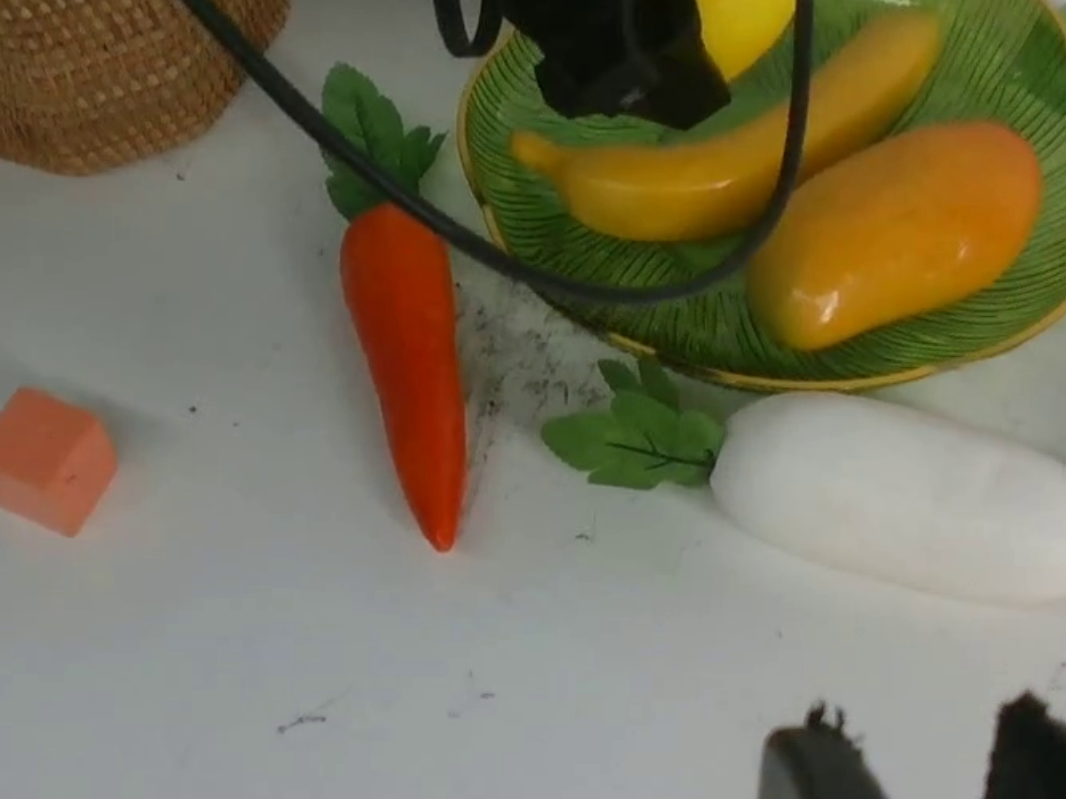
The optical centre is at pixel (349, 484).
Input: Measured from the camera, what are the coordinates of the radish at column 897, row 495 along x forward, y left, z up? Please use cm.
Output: [46.7, -17.6, -0.4]
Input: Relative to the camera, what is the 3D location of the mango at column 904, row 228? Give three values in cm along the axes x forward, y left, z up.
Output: [50.8, -19.4, 8.9]
